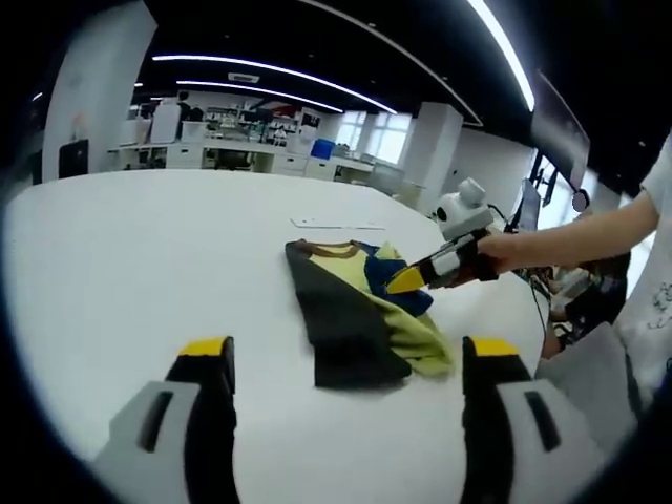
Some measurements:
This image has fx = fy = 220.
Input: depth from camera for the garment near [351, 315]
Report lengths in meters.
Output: 0.251m.
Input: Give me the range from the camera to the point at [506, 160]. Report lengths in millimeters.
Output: 3828mm.
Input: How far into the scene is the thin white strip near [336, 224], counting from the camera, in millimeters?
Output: 618mm.
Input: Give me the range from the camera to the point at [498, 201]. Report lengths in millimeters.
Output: 4094mm.
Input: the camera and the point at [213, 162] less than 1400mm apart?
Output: No.
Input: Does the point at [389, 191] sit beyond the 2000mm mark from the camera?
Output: Yes.
